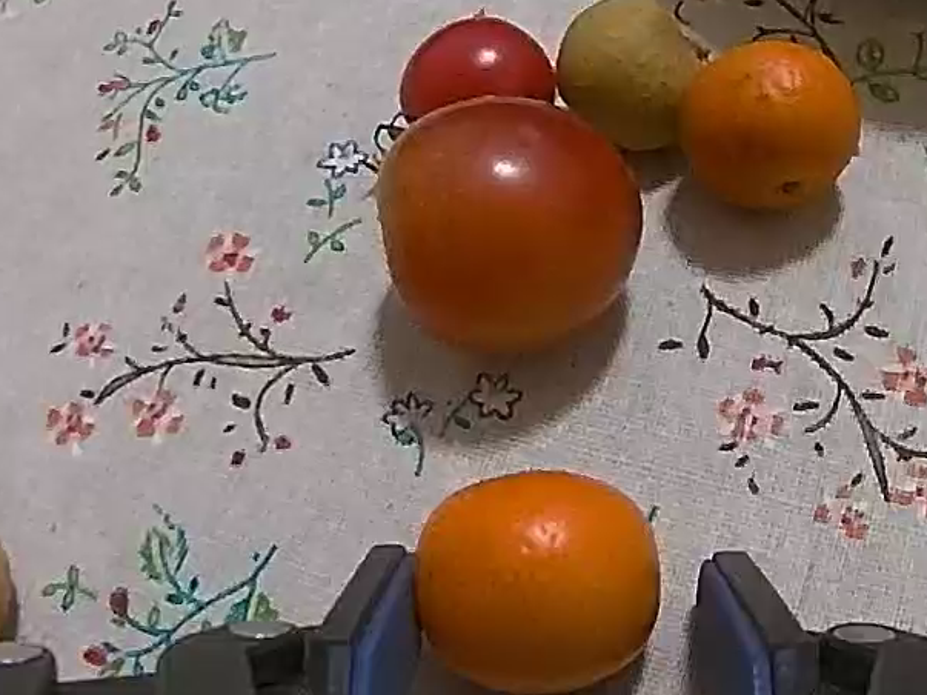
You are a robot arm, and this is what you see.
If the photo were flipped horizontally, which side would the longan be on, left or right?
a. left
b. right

a

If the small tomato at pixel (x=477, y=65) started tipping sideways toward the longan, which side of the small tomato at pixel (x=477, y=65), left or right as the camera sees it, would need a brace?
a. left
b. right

b

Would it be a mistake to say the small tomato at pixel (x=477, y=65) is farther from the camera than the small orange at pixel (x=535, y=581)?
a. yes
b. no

b

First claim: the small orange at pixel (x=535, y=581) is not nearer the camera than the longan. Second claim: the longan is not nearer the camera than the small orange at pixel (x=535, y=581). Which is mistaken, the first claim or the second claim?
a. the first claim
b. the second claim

a

